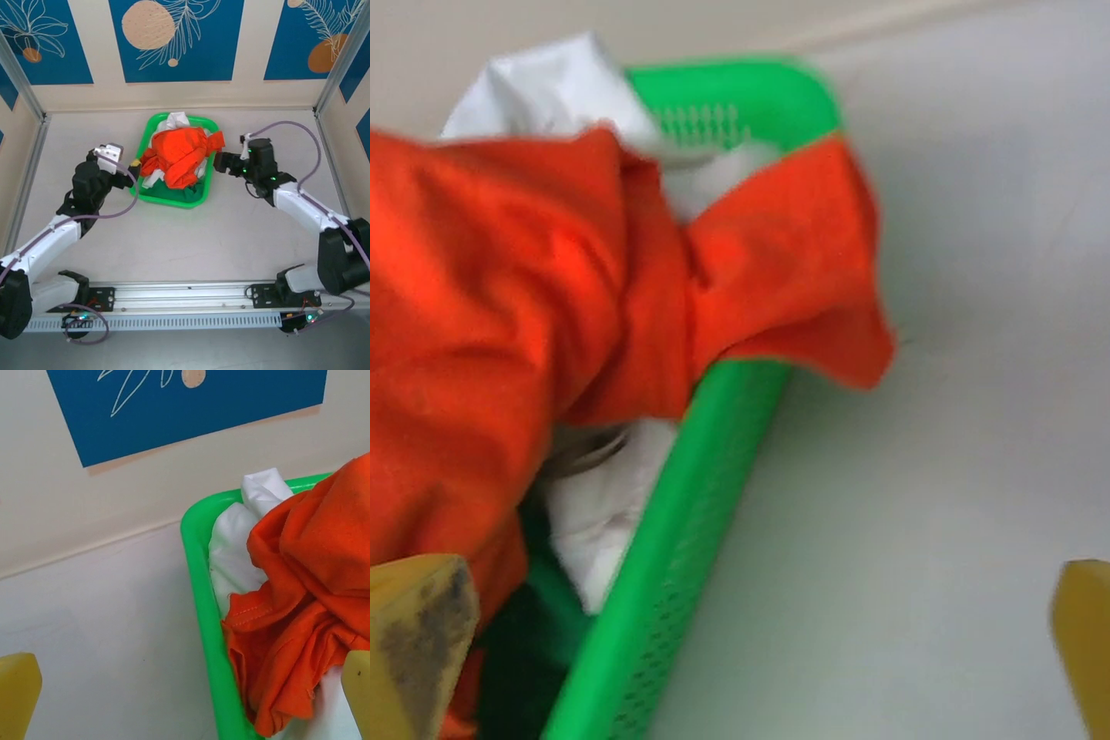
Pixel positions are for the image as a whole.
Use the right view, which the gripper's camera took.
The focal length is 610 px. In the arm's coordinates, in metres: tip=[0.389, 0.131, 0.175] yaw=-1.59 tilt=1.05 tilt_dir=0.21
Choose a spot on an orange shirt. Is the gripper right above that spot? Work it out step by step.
Orange shirt: at (433, 308)
Going straight down, the gripper lands at: (920, 671)
Gap right in the picture ≈ -0.092 m
Gap up in the picture ≈ 0.075 m
Picture right, in the arm's axes = (cos(yaw), sin(yaw)) = (cos(-1.59), sin(-1.59)) = (-0.019, -1.000)
Picture up, in the arm's axes = (-sin(yaw), cos(yaw)) = (1.000, -0.019)
Move = gap right × picture right + gap up × picture up = -0.092 × (-0.019, -1.000) + 0.075 × (1.000, -0.019) = (0.077, 0.091) m
Goal = tip + move = (0.389, 0.131) + (0.077, 0.091) = (0.466, 0.222) m
Distance to move = √(0.077² + 0.091²) = 0.119 m
Lined up (within 0.02 m)? 0.119 ≥ 0.02, so no
